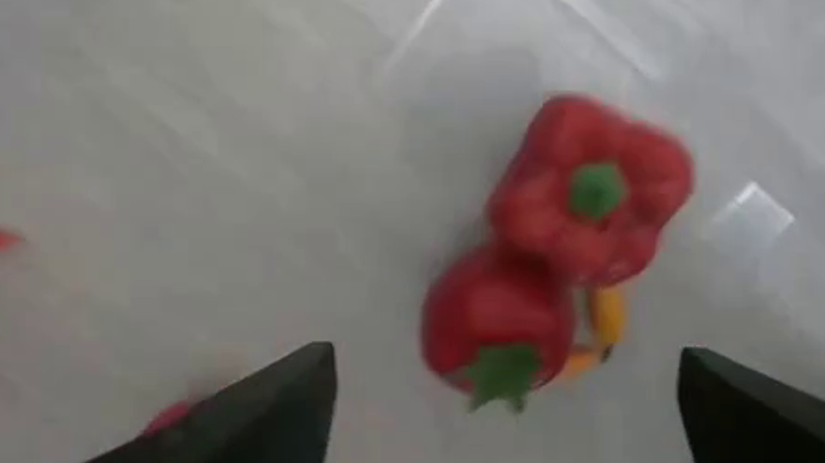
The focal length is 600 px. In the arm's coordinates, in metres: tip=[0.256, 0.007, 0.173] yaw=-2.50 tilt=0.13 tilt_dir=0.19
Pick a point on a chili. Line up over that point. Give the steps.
Chili: pixel (602, 320)
Where the gripper would land: (522, 224)
Offset right in the picture ~ 0.039 m
Offset up in the picture ~ -0.059 m
Picture right, in the arm's axes = (cos(yaw), sin(yaw)) = (cos(-2.50), sin(-2.50)) = (-0.801, -0.598)
Picture up, in the arm's axes = (-sin(yaw), cos(yaw)) = (0.598, -0.801)
Move = offset right * picture right + offset up * picture up = 0.039 * (-0.801, -0.598) + (-0.059) * (0.598, -0.801) = (-0.067, 0.024) m
New position = tip + move = (0.256, 0.007) + (-0.067, 0.024) = (0.189, 0.031) m
Distance to move = sqrt((-0.067)**2 + 0.024**2) = 0.071 m
Lined up before moving (within 0.02 m)? 0.071 >= 0.02, so no
